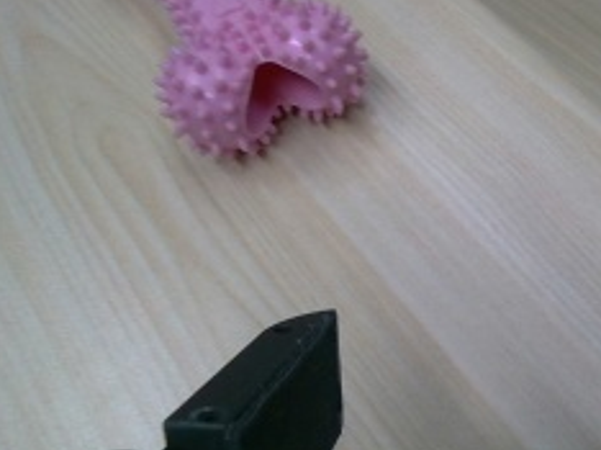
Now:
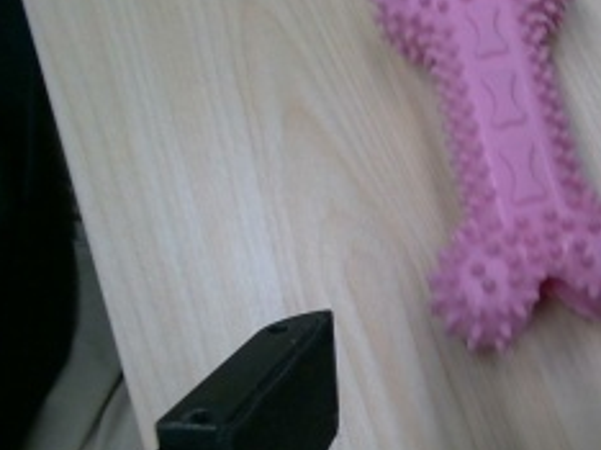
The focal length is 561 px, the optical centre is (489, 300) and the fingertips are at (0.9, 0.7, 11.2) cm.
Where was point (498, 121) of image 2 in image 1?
out of view
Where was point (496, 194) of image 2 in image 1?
[201, 13]
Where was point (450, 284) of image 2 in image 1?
[172, 83]
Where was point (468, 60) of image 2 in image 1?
out of view
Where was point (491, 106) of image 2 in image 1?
out of view
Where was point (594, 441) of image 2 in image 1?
[355, 213]
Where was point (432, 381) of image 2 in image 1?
[196, 206]
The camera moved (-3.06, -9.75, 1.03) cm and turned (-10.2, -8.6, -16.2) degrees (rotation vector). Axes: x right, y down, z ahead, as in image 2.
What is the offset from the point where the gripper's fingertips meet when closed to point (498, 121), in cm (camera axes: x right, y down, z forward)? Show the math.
Match in image 1: out of view, so can't triangulate
Depth by eye ≈ 13.8 cm
Right of the camera = (x - centre x) × depth / focal length = (498 - 489) × 13.8 / 561 = 0.2 cm
Down from the camera = (y - centre y) × depth / focal length = (121 - 300) × 13.8 / 561 = -4.4 cm
Offset = (right, down, depth) - fingertips = (0.2, -4.4, 13.8) - (0.9, 0.7, 11.2) = (-0.7, -5.1, 2.6) cm
Between the fingers? no
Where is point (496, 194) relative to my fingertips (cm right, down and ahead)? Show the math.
Match in image 1: (201, 13)
Lens distortion: small
Without the rotation = (201, 13) rotated by (10.2, 8.6, 16.2) degrees = (380, -171)
Disparity in y = -171 - 194 = -365 px
Pixels from centre = -171 - 300 = -471 px
Depth = (focal length × move down - pixels from centre × move ahead) / disparity = (561 × (-9.75) - (-471) × 1.03) / (-365) = (-5469.75 - (-485.13)) / (-365) = -4984.62 / (-365) = 13.7 cm
Right of the camera = (x - centre x) × depth / focal length = (496 - 489) × 13.7 / 561 = 0.2 cm
Down from the camera = (y - centre y) × depth / focal length = (194 - 300) × 13.7 / 561 = -2.6 cm
Offset = (right, down, depth) - fingertips = (0.2, -2.6, 13.7) - (0.9, 0.7, 11.2) = (-0.7, -3.3, 2.5) cm
Between the fingers? no
